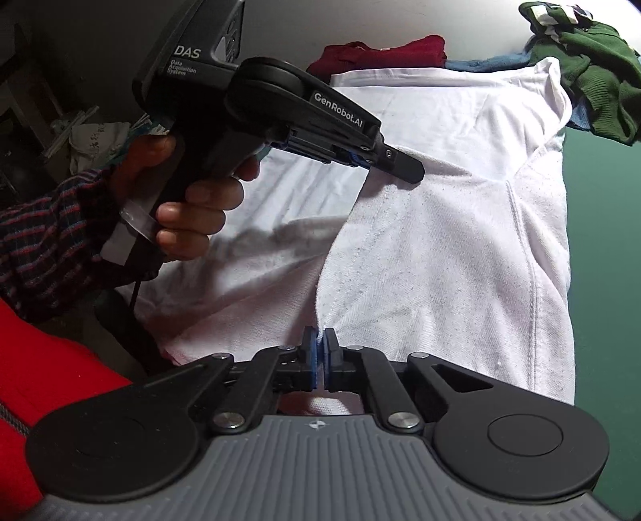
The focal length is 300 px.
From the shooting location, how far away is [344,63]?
1.670ft

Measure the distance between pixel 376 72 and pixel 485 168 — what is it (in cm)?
34.0

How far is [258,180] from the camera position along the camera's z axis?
0.375 metres

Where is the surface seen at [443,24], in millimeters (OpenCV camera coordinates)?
(287, -552, 484)

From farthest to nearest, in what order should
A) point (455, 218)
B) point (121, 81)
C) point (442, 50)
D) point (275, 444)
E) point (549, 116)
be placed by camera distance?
1. point (121, 81)
2. point (442, 50)
3. point (549, 116)
4. point (455, 218)
5. point (275, 444)

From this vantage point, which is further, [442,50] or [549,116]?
[442,50]

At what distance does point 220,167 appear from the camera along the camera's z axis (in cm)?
16.0

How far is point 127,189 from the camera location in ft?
0.511

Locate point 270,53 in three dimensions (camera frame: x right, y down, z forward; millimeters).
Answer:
(-149, -630, 734)

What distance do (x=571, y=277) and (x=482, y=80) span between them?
0.420 meters

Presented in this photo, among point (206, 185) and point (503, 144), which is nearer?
point (206, 185)

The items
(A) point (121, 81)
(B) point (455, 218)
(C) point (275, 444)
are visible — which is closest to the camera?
(C) point (275, 444)

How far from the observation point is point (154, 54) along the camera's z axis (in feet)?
0.353

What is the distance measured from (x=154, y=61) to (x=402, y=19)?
69.0cm

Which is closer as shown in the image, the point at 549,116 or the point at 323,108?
the point at 323,108

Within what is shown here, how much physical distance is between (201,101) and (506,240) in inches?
8.03

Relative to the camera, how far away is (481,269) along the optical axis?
0.167 meters

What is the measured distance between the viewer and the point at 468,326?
15.6cm

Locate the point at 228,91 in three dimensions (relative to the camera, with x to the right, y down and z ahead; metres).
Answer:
(-0.043, -0.080, 0.120)

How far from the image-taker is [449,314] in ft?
0.534

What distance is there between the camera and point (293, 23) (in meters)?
0.629

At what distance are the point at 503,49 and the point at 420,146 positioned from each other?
0.481m

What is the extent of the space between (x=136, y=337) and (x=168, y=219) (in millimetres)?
189
